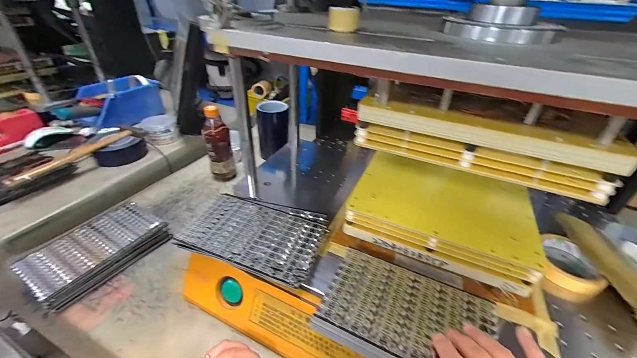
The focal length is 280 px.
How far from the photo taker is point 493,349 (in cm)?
25.7

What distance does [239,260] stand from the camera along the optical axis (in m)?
0.369

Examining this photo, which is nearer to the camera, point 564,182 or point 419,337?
point 564,182

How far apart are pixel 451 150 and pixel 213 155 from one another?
55.0 centimetres

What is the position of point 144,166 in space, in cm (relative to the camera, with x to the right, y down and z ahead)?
(-48.6, -3.5, 76.9)

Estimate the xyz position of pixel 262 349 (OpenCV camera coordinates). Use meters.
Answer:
(-0.079, 0.242, 0.391)

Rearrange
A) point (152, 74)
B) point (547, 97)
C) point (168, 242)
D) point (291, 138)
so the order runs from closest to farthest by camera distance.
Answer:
point (547, 97) → point (168, 242) → point (291, 138) → point (152, 74)

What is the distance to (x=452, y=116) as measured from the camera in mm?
293

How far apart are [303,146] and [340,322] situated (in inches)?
19.01

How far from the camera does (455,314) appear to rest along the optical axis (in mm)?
324

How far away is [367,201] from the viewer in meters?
0.402

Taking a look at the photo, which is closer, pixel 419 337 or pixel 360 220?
pixel 419 337

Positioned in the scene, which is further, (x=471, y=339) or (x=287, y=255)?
(x=287, y=255)

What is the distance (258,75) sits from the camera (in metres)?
2.498

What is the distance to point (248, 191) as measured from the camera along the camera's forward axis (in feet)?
1.882

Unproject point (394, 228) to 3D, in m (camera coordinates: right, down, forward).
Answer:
(0.107, 0.069, 0.385)

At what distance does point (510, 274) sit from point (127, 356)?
0.516 m

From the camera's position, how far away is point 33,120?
2.752ft

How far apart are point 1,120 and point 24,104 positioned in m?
0.125

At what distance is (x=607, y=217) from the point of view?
528 millimetres

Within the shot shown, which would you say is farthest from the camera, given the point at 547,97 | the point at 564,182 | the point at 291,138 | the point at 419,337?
the point at 291,138

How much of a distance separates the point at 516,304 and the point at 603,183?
0.645 ft

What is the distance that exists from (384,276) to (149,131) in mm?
806
